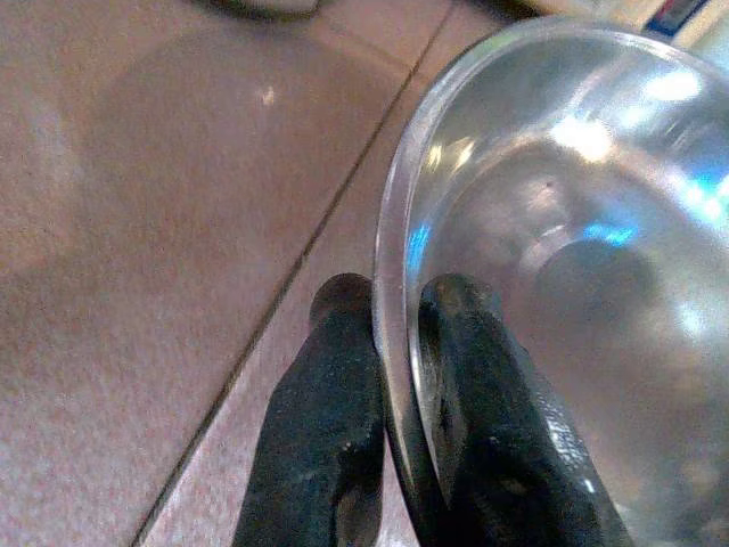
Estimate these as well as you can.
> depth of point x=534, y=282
Looks like 0.14m.
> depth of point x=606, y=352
Looks like 0.14m.
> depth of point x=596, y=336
Looks like 0.14m.
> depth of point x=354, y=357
Looks like 0.07m.
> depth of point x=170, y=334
Looks like 0.11m.
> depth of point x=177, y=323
Looks like 0.11m.
